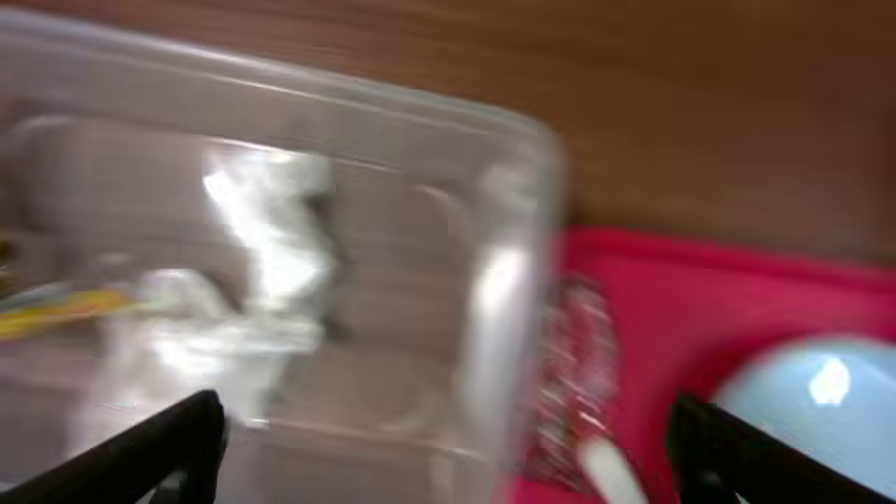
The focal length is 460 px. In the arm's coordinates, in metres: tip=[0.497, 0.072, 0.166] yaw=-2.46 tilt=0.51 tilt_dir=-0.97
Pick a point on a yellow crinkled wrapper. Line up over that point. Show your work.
Yellow crinkled wrapper: at (63, 311)
Going straight down, the gripper lands at: (435, 326)
Offset right in the picture ≈ -0.213 m
Offset up in the picture ≈ 0.008 m
Picture right, in the arm's axes = (cos(yaw), sin(yaw)) = (cos(-2.46), sin(-2.46)) = (-0.777, -0.630)
Picture up, in the arm's axes = (-sin(yaw), cos(yaw)) = (0.630, -0.777)
Move = offset right × picture right + offset up × picture up = -0.213 × (-0.777, -0.630) + 0.008 × (0.630, -0.777) = (0.171, 0.128) m
New position = tip + move = (0.497, 0.072) + (0.171, 0.128) = (0.668, 0.200) m
Distance to move = √(0.171² + 0.128²) = 0.214 m
Already lined up (within 0.02 m)? 0.214 ≥ 0.02, so no
